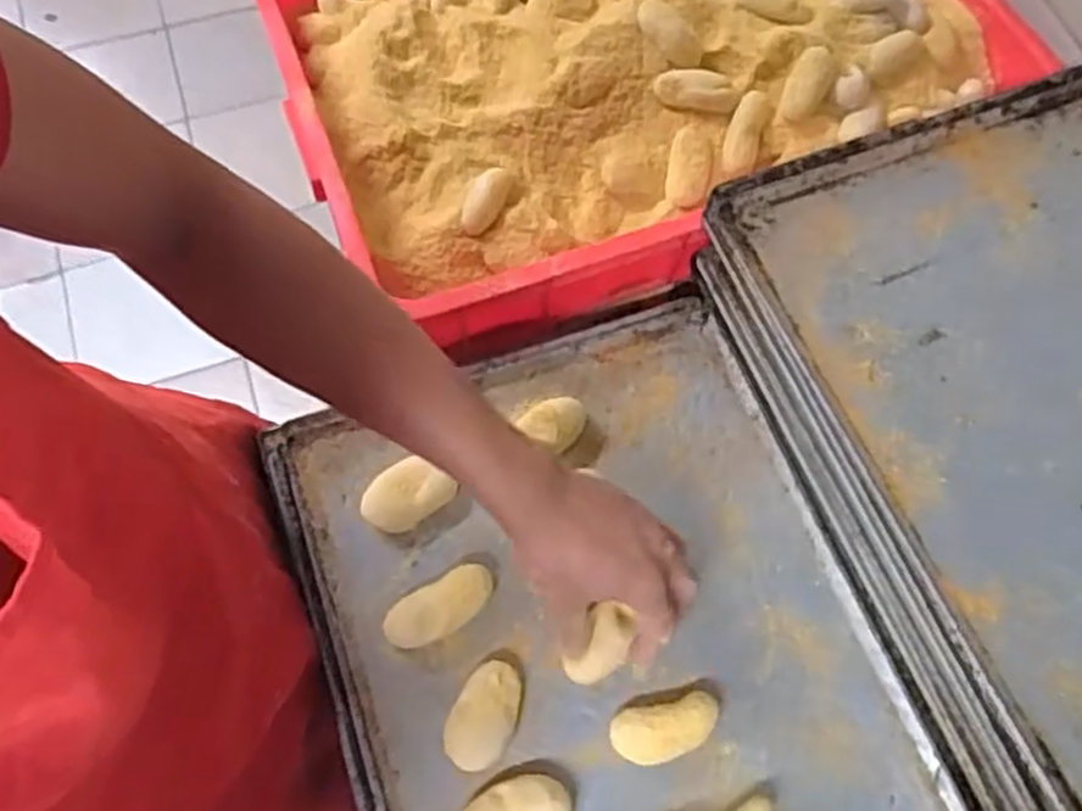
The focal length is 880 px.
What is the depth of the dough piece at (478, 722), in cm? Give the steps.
Edges: (512, 664), (456, 767)
Physical span ≈ 7.2 cm
Span in pixels = √((512 - 456)² + (767 - 664)²) = 117 px
Distance = focal length × physical span / span in pixels = 880 × 7.2 / 117 = 54.2 cm
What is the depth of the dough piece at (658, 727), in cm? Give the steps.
Edges: (609, 740), (720, 711)
Physical span ≈ 7.0 cm
Span in pixels = √((720 - 609)² + (740 - 711)²) = 115 px
Distance = focal length × physical span / span in pixels = 880 × 7.0 / 115 = 53.6 cm
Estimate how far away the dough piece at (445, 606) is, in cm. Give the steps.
Edges: (386, 639), (493, 578)
Physical span ≈ 8.0 cm
Span in pixels = √((493 - 386)² + (639 - 578)²) = 123 px
Distance = focal length × physical span / span in pixels = 880 × 8.0 / 123 = 57.2 cm
